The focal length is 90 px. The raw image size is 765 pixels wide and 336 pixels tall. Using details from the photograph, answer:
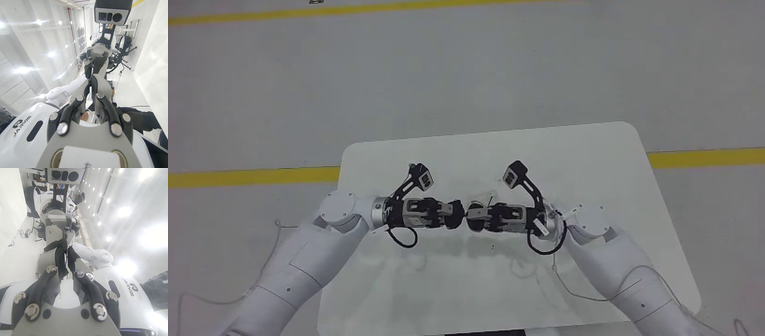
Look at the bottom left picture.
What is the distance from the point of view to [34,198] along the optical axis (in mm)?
1809

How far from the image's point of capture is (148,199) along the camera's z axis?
13.010ft

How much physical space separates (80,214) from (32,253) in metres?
5.736

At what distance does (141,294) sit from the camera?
1.305 feet

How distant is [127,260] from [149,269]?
35.22 inches

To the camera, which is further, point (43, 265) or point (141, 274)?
point (141, 274)

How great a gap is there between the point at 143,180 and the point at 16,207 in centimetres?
525.4

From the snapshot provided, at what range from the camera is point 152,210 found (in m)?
3.864

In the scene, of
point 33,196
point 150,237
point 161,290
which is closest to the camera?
point 161,290

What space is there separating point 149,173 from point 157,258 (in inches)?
127.16

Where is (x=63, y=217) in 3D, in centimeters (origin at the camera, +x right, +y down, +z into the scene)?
(-4.7, -7.7, 19.0)

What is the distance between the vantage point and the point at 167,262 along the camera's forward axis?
3.601m

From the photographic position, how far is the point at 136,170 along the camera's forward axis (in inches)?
167.66

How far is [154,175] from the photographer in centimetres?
376.4

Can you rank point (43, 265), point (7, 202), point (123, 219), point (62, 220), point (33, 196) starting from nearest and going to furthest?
point (43, 265) → point (62, 220) → point (7, 202) → point (33, 196) → point (123, 219)

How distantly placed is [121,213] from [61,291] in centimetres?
542.1

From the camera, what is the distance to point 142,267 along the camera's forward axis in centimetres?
425.6

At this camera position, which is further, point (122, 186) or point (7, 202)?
point (122, 186)

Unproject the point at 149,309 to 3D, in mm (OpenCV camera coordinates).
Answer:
(235, 215, 386)

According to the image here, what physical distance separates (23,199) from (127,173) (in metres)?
5.826

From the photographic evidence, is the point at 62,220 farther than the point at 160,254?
No

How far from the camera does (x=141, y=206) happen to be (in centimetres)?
417.3

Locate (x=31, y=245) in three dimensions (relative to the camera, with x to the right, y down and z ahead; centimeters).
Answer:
(-164.2, -21.4, 247.0)
